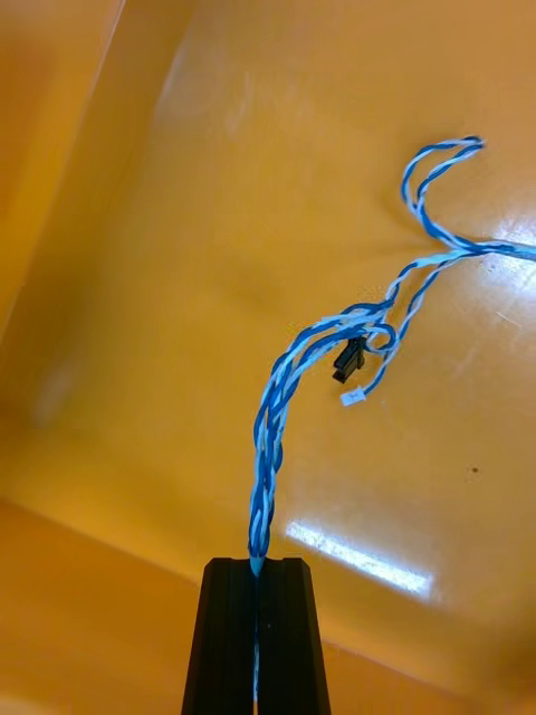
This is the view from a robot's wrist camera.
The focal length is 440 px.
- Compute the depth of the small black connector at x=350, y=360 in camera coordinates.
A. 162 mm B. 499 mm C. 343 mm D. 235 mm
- A
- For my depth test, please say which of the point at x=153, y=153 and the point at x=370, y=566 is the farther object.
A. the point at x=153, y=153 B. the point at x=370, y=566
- B
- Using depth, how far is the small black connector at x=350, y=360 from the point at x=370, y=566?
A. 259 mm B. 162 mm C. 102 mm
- C
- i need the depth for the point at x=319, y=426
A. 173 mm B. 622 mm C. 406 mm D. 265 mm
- A
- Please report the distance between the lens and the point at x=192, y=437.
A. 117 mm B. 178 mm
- B
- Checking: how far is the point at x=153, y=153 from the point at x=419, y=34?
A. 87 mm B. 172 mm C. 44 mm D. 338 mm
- A
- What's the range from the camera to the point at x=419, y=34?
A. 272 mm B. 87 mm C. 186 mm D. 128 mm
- D
